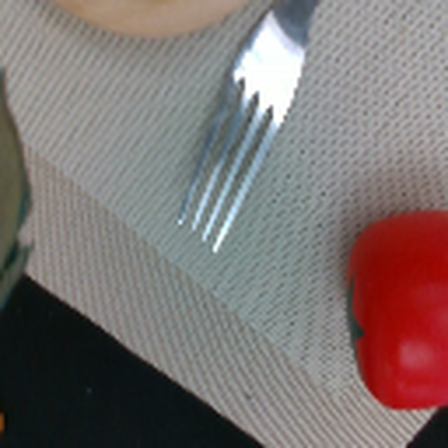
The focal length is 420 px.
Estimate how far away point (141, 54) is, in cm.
14.4
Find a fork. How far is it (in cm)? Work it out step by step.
Location: (264, 78)
Endpoints: (220, 107), (275, 129)
Span in the image = √((275 - 220)² + (129 - 107)²) = 59 px
Actual span ≈ 2.1 cm
Depth = focal length × actual span / span in the image = 420 × 2.1 / 59 = 14.9 cm
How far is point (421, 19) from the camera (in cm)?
14.3
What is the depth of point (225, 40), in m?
0.144
